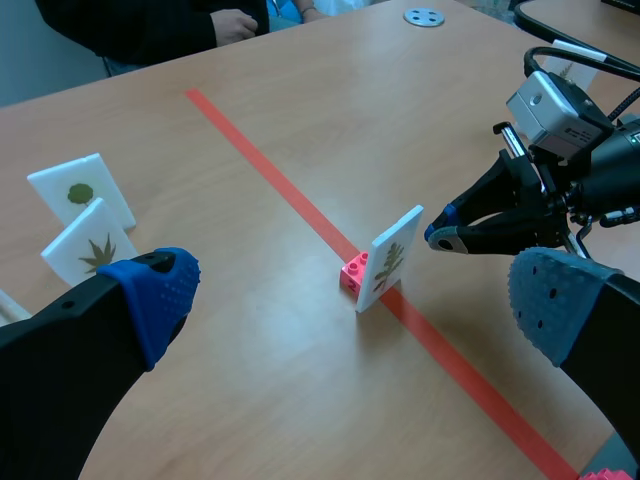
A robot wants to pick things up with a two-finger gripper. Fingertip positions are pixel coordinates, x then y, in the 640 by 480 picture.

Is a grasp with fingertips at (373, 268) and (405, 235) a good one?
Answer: No

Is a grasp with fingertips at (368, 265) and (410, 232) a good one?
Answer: No

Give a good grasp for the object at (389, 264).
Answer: [[360, 279], [420, 223]]

